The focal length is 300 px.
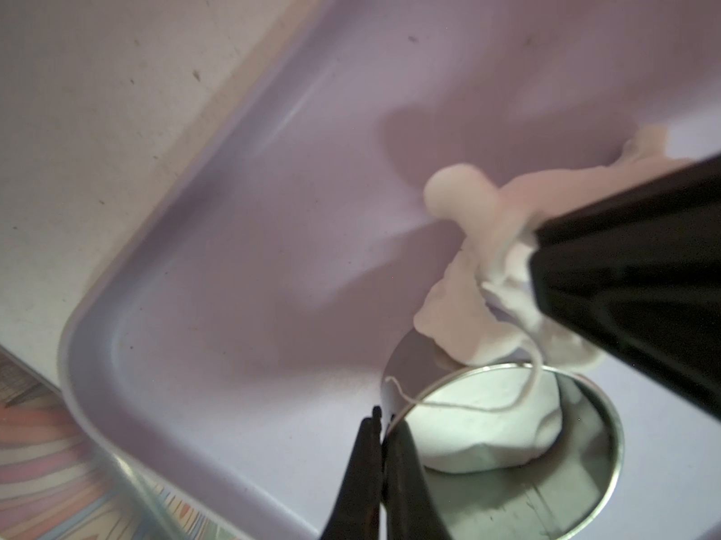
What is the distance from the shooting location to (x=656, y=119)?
91 millimetres

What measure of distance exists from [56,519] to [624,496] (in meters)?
0.25

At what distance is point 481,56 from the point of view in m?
0.09

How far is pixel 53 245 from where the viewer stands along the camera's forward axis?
0.11 metres

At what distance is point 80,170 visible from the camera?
0.10 meters

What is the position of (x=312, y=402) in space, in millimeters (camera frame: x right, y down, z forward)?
(-18, 49, 122)

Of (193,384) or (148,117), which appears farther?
(193,384)

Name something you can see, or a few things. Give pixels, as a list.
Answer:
- dumpling wrapper [475, 429]
- metal ring cutter [597, 435]
- ragged dough scrap [471, 304]

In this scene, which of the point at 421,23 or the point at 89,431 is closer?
the point at 421,23

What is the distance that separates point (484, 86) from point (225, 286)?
10.6 centimetres

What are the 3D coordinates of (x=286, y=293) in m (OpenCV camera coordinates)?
(-0.026, 0.008, 0.110)

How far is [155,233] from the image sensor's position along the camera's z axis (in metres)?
0.10

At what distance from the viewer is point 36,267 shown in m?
0.11

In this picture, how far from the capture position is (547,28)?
8.6cm

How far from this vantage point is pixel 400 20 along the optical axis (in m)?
0.09

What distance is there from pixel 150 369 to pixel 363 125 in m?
0.11

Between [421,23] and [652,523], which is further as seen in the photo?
[652,523]

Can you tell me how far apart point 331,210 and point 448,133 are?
4.4 centimetres
